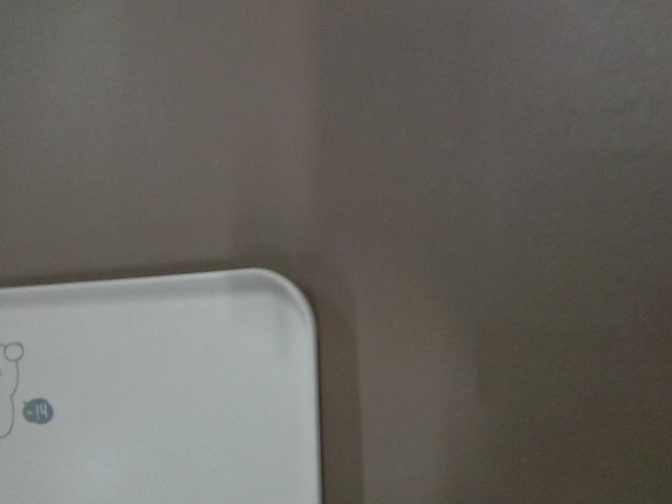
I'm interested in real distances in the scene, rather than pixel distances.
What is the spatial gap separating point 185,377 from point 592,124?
0.774 feet

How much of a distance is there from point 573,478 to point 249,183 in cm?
20.4

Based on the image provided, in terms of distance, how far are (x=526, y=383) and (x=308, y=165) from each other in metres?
0.15

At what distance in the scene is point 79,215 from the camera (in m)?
0.31

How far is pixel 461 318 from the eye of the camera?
0.22 meters

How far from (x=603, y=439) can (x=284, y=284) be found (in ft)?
0.49

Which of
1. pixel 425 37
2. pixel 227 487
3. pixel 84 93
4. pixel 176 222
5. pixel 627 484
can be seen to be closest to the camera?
pixel 627 484

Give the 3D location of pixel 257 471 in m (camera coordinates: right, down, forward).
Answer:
(-0.040, 0.113, 0.247)

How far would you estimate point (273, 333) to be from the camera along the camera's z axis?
9.71 inches

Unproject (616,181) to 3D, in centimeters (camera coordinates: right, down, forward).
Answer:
(11.5, -2.8, 19.8)

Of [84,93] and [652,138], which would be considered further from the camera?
[84,93]

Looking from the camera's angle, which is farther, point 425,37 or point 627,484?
point 425,37

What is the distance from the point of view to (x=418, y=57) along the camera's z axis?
0.23 m

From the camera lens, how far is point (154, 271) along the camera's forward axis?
0.28m

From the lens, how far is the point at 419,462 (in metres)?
0.22

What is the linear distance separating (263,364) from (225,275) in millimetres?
50

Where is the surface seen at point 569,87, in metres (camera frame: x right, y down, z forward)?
(0.100, -0.070, 0.207)

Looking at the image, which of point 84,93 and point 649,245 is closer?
point 649,245

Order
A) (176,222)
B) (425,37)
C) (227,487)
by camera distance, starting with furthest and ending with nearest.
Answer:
(176,222), (227,487), (425,37)

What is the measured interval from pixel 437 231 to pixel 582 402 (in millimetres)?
93

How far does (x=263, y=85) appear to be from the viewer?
0.26 metres

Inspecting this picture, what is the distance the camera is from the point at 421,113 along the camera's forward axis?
0.23 metres

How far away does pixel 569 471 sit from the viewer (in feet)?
0.65
